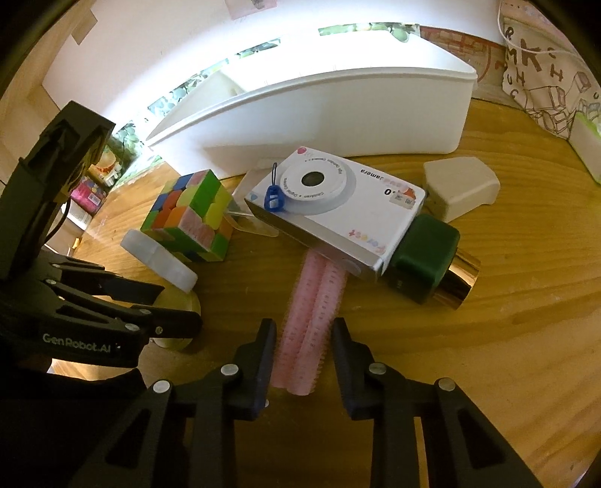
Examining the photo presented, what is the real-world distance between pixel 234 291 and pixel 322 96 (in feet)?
0.506

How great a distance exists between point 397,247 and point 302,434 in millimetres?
114

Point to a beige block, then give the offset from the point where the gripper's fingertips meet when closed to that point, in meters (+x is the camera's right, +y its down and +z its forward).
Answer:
[458,187], offset (0.100, -0.088, -0.007)

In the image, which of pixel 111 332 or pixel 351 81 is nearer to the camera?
pixel 111 332

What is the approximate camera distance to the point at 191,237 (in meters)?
0.144

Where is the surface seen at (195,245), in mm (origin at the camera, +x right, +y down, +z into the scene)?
(-78, -14, 153)

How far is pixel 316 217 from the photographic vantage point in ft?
0.354

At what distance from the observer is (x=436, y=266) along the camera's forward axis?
0.092m

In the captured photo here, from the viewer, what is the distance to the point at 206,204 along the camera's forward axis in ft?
0.503

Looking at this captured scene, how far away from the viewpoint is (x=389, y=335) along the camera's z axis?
12.1cm

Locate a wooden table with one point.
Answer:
[507,338]

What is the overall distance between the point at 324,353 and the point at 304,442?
0.059 metres

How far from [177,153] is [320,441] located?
26.3 cm

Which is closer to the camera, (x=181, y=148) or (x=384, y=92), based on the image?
(x=384, y=92)

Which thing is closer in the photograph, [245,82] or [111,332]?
[111,332]

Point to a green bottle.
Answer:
[428, 258]

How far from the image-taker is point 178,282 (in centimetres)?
14.1

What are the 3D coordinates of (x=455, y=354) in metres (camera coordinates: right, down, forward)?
(0.085, 0.051, 0.104)

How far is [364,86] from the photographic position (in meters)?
0.118

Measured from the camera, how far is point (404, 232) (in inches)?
3.91

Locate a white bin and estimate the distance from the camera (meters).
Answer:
(338, 112), 0.143 meters
